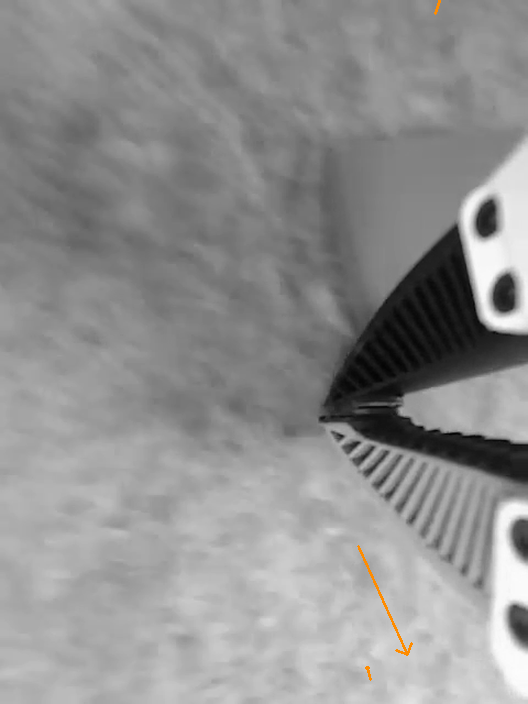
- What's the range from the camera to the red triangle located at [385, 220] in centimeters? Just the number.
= 11.8
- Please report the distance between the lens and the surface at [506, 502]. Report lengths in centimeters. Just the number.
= 6.9
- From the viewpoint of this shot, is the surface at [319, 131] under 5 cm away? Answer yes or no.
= No
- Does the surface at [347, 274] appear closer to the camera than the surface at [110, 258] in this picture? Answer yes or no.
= No
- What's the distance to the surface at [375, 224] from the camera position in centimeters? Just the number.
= 11.7
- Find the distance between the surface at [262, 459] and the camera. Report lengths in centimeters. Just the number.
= 10.3
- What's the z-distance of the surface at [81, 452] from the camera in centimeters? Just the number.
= 8.8
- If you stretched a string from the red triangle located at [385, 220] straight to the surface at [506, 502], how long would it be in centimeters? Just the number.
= 7.2
